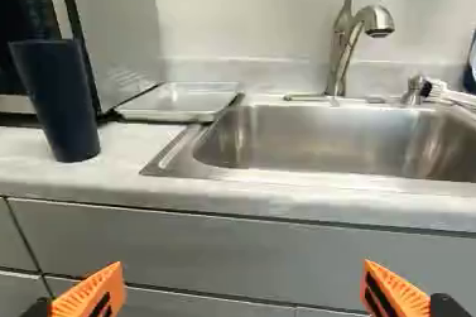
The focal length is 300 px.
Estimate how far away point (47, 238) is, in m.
0.47
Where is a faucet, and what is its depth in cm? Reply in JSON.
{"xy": [373, 19], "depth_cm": 53.6}
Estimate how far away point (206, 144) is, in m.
0.56
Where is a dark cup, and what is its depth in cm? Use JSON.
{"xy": [49, 65], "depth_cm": 38.9}
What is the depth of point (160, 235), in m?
0.43
